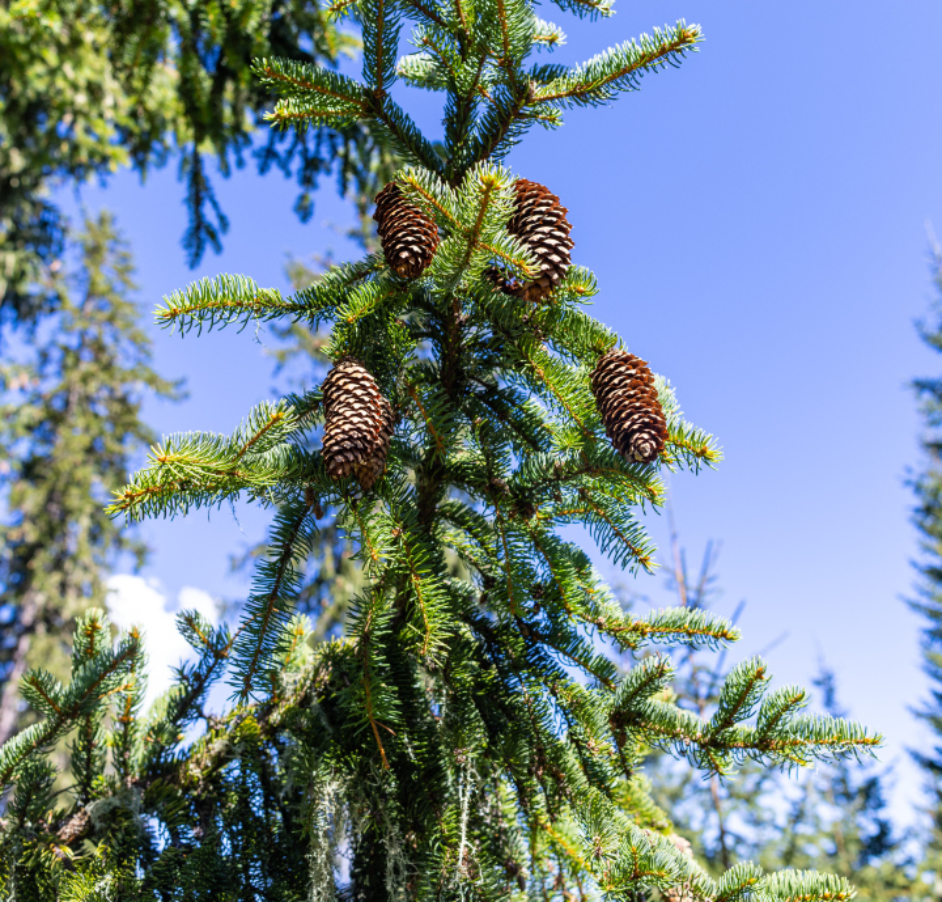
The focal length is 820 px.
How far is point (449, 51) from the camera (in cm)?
84.4
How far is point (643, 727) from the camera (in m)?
0.727
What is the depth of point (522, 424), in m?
0.813
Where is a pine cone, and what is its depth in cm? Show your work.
Position in the image: (355, 423)
Endpoints: (349, 358), (364, 487)
Span in the image = sqrt((364 - 349)**2 + (487 - 358)**2) = 130 px
Real span ~ 10.5 cm
Distance from the camera = focal length * real span / span in the image = 820 * 10.5 / 130 = 66.2 cm
